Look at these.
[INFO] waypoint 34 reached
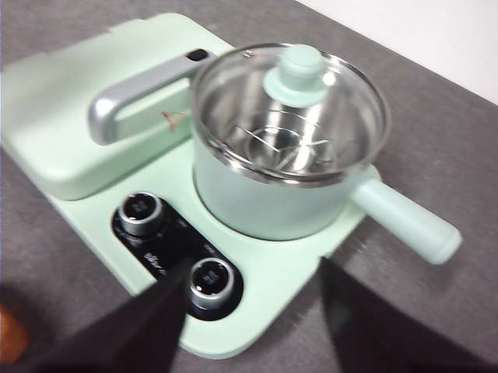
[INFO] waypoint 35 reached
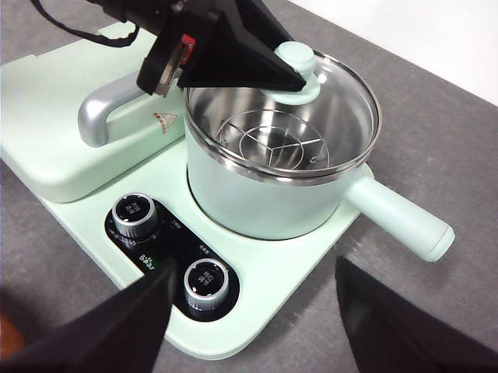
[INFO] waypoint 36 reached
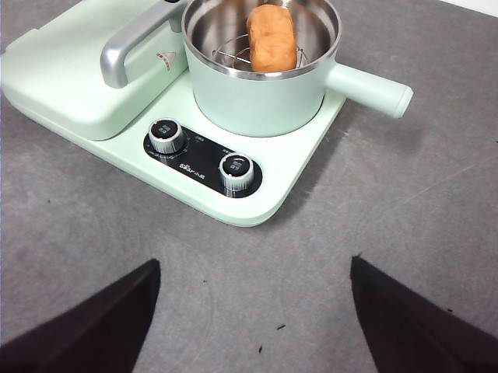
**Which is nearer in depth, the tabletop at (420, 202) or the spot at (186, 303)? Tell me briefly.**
The spot at (186, 303) sits closer.

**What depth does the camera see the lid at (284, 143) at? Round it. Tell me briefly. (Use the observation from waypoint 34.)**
34 cm or so.

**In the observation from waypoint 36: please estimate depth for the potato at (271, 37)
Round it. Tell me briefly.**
Roughly 34 cm.

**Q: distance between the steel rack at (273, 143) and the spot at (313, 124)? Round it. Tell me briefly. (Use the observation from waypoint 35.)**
The distance is about 4 cm.

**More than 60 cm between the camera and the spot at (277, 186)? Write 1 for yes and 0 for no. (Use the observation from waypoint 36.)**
0

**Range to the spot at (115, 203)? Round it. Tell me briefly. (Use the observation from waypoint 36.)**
Maybe 39 cm.

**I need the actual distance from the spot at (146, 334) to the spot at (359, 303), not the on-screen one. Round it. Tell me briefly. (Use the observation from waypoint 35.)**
I'd say 6 cm.

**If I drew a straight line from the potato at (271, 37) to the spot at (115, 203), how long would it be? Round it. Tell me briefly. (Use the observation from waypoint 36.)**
Around 24 cm, point to point.

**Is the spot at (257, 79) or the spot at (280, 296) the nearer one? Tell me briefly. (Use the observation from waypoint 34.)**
The spot at (280, 296) sits closer.

